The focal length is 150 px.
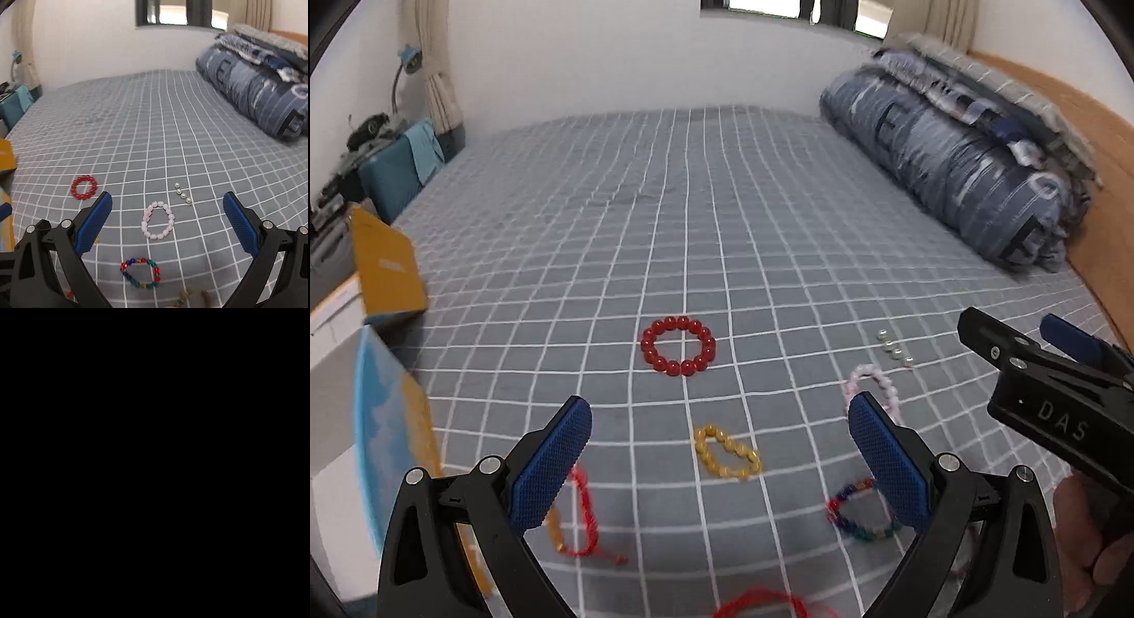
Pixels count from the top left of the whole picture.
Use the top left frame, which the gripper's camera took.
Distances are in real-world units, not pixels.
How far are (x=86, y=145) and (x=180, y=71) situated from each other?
90.3 cm

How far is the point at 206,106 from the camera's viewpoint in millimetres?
642

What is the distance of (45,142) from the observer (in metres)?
0.514

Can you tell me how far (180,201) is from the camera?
28.5 cm

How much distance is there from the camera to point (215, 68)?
27.08 inches

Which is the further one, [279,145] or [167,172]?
[279,145]

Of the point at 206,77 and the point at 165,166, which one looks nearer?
the point at 165,166

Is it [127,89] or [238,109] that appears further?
[127,89]

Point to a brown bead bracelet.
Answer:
(193, 296)

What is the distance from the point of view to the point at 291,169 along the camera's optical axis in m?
0.284

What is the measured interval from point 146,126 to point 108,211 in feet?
1.493

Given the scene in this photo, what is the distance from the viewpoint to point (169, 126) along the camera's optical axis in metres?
0.525

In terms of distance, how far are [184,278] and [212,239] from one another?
89mm

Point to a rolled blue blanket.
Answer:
(267,99)

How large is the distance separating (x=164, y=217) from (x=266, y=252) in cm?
23.6

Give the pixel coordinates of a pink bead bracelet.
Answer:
(157, 220)

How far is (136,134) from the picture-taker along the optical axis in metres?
0.493

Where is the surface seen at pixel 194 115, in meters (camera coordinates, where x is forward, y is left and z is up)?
(0.581, -0.169, 0.163)

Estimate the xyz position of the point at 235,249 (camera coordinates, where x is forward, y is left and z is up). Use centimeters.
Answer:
(19.1, -14.1, -17.3)

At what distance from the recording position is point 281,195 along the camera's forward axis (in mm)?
240
